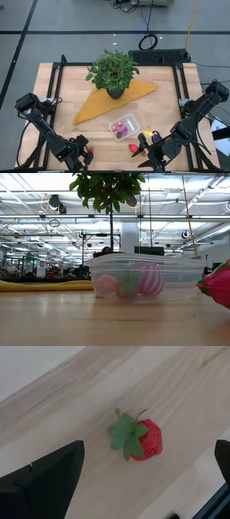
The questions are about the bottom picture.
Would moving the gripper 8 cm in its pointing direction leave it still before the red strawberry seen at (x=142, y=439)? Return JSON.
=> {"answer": false}
